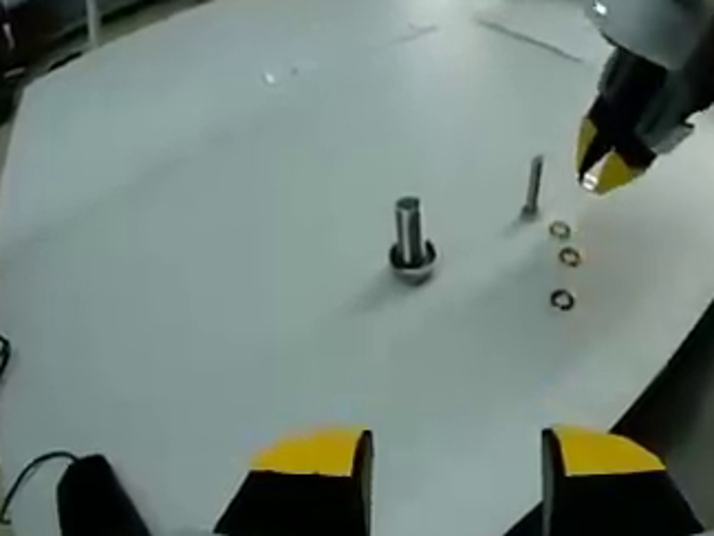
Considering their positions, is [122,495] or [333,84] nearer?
[122,495]

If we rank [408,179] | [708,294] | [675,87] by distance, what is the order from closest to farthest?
[675,87], [708,294], [408,179]

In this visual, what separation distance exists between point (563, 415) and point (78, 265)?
0.455 meters

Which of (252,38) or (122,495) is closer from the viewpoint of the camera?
(122,495)

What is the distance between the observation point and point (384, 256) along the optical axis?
0.376m

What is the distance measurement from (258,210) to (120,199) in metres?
0.188

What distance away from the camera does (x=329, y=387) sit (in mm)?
308

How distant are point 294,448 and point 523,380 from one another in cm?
22.8

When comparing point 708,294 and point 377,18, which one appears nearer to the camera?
point 708,294

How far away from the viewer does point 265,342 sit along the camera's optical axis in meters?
0.337

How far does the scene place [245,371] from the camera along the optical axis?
324mm

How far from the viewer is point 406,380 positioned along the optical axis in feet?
0.992

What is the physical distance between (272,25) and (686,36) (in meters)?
0.780

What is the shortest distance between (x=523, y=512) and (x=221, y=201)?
37.7 cm

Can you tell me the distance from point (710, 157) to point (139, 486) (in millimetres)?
629

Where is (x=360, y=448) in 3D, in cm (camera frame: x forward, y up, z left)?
(9.7, -4.0, 0.1)

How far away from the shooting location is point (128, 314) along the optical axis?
37.2 centimetres

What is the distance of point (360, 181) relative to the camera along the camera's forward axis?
444 millimetres

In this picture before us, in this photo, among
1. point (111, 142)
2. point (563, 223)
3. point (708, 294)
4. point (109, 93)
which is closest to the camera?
point (708, 294)

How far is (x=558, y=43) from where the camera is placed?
0.623 m

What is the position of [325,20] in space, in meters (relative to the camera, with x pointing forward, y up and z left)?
(0.778, 0.449, 0.075)

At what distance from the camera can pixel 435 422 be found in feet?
0.919

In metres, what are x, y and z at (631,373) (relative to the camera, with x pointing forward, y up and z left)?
(0.273, -0.077, -0.183)
